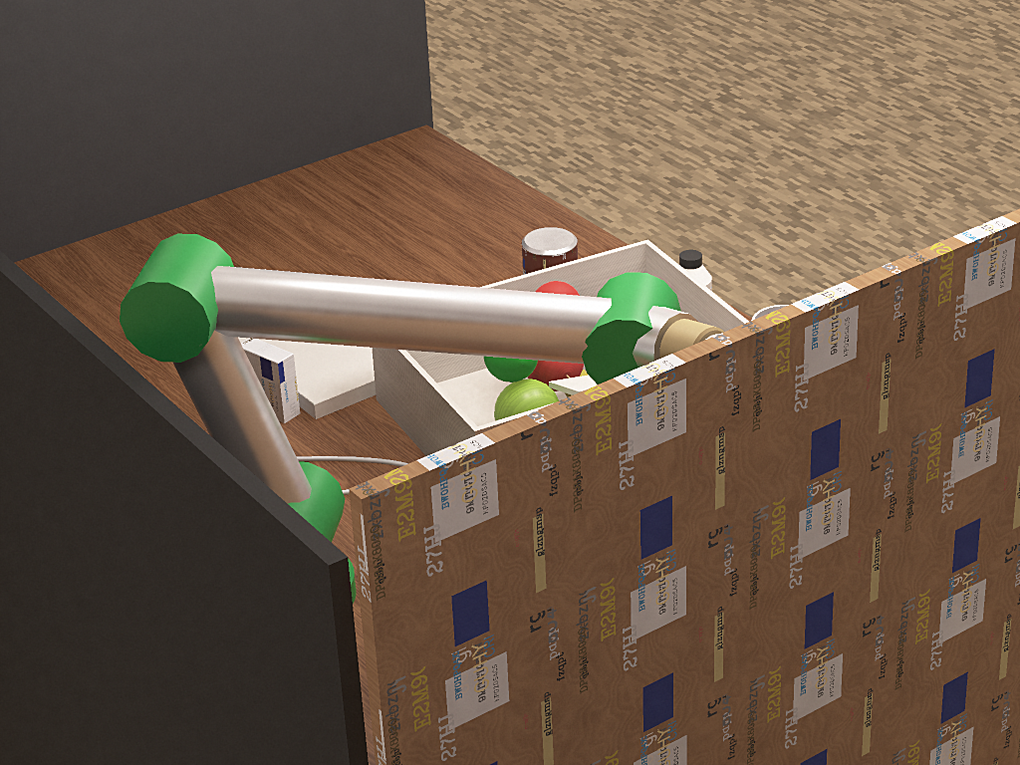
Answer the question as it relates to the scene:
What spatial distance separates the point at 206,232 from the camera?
3272 mm

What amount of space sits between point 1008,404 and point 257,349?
3.132ft

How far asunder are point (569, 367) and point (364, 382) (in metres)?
0.273

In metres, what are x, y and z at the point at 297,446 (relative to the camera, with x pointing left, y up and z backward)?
(0.263, -0.080, -2.773)

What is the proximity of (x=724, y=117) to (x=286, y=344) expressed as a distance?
2.403 metres

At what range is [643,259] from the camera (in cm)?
294.4

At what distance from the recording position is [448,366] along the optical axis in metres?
2.878

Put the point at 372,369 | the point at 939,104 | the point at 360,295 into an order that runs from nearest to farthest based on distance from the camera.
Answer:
the point at 360,295 < the point at 372,369 < the point at 939,104

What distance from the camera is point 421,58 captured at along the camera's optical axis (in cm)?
349.4

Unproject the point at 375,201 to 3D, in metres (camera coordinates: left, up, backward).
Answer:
(0.201, 0.269, -3.333)

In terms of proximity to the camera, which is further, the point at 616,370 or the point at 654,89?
the point at 654,89

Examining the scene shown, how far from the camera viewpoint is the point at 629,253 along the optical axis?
292.8 cm

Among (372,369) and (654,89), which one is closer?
(372,369)

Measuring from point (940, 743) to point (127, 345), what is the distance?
119.4 cm

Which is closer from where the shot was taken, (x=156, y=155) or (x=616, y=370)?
(x=616, y=370)

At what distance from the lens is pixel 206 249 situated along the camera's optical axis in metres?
2.323

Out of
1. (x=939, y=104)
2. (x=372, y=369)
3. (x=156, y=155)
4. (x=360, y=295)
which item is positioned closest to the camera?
(x=360, y=295)

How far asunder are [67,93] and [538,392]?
901mm

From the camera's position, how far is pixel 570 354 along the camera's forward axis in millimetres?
2384

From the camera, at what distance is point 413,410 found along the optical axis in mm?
2738

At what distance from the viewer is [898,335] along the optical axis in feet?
7.206

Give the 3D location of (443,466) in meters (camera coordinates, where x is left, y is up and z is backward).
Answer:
(0.056, -0.072, -1.908)

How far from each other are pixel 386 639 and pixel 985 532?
78.2 cm
